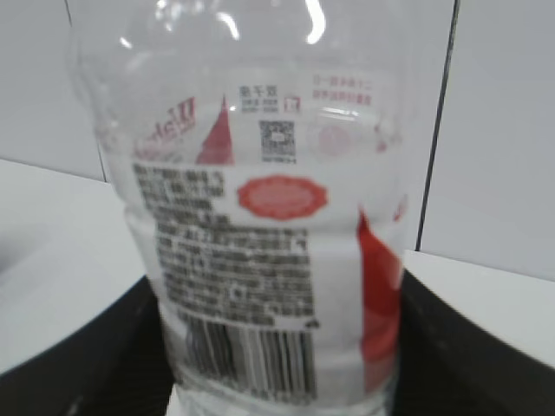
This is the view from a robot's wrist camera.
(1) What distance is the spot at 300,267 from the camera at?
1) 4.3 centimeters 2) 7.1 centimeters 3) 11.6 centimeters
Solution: 2)
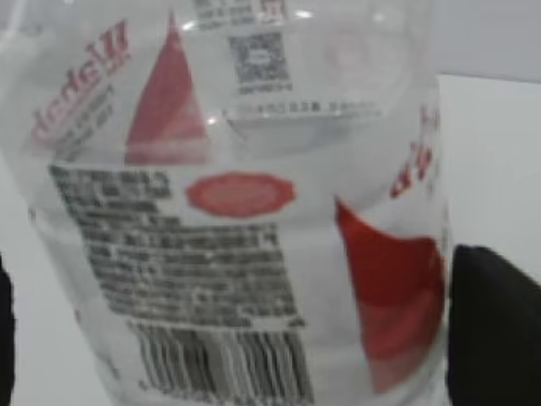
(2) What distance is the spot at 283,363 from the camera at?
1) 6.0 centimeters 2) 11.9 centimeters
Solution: 2)
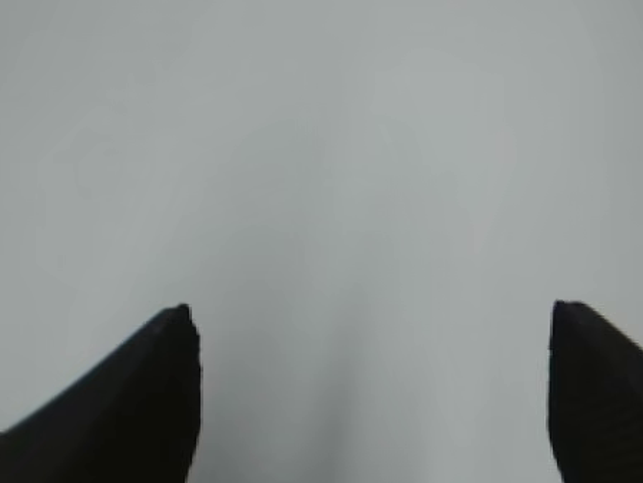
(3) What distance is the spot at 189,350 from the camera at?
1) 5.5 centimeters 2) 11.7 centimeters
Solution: 2)
